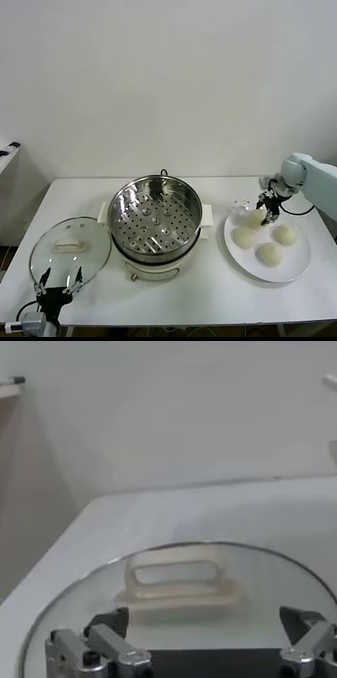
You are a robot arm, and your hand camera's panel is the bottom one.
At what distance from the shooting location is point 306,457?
0.633 m

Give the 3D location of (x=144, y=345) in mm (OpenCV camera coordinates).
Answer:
(-38, -259, 608)

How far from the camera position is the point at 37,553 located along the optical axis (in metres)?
0.773

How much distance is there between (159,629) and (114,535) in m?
0.220

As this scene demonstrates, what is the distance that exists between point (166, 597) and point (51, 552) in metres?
0.248

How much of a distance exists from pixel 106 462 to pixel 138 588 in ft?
1.313

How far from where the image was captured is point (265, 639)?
303 millimetres

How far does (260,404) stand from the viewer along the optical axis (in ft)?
2.014

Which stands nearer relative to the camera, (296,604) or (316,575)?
(296,604)

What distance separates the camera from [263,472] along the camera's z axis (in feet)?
2.141

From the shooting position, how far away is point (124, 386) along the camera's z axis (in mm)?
636

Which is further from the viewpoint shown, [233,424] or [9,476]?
[9,476]

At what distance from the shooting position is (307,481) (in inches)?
24.44

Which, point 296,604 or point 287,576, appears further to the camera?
point 287,576

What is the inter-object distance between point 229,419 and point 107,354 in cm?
22.3

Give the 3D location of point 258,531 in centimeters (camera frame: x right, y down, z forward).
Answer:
(11.6, 2.8, 48.4)

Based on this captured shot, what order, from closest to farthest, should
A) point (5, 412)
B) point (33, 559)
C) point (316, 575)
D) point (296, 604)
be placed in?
point (296, 604) → point (316, 575) → point (5, 412) → point (33, 559)

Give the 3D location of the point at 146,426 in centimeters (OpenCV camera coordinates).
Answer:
(-3.7, -14.0, 65.4)

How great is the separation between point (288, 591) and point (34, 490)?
0.532 metres

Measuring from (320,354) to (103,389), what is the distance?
1.141ft

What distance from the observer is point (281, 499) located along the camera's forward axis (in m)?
0.570

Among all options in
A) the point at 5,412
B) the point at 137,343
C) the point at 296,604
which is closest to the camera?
the point at 296,604

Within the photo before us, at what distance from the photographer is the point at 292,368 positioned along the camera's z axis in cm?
58.7
